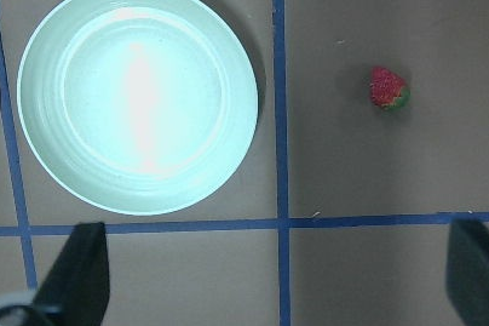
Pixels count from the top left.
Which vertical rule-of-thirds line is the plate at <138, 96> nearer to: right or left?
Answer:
Left.
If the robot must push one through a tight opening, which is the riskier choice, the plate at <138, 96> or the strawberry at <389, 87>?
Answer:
The plate.
